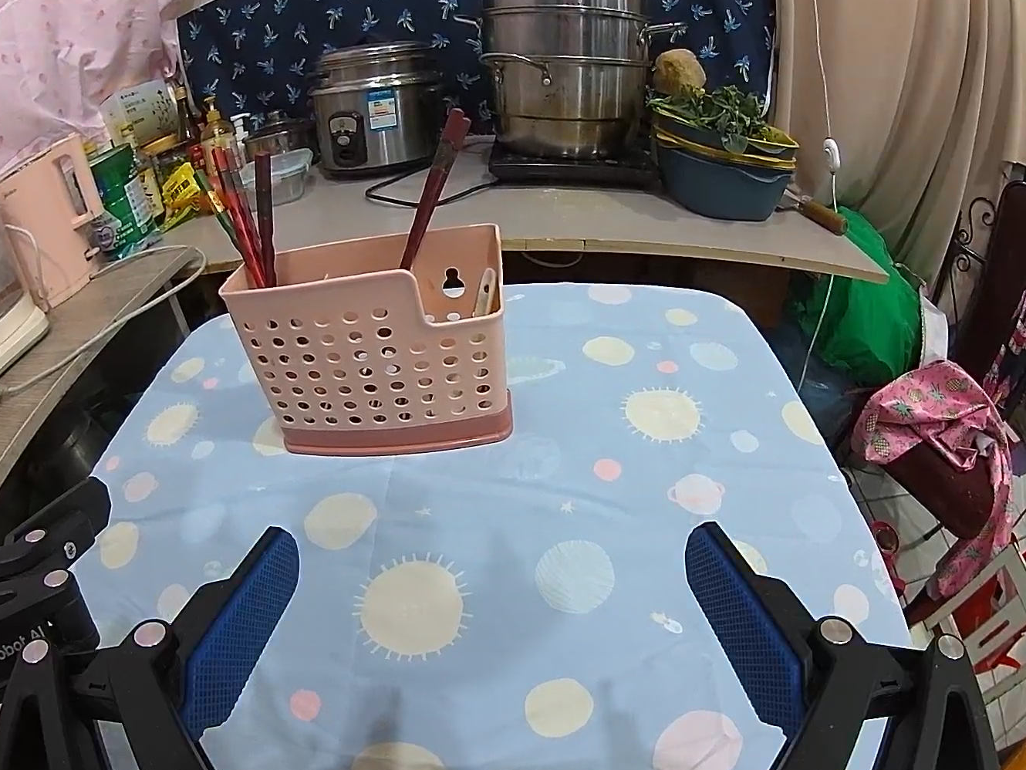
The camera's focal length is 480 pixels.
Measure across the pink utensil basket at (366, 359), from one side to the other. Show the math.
Real size ≈ 16.0 cm
Edges: (357, 239), (378, 455)
Apparent size = sqrt((378 - 357)^2 + (455 - 239)^2) = 217 px
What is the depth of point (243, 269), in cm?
30.4
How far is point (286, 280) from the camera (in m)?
0.326
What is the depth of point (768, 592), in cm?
7.5
